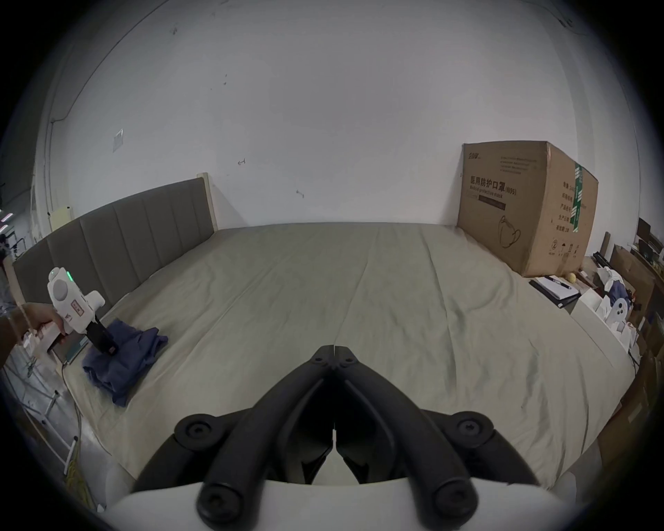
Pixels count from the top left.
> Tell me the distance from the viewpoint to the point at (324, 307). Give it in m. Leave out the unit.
0.435
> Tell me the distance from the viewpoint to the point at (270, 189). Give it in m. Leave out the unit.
1.032
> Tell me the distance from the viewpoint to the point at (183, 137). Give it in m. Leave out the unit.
0.862
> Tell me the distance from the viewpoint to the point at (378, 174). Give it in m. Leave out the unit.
0.956
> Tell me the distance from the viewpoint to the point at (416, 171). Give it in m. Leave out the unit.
0.925
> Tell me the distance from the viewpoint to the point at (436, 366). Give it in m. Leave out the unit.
0.273
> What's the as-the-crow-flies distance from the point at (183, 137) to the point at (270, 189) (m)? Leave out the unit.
0.766
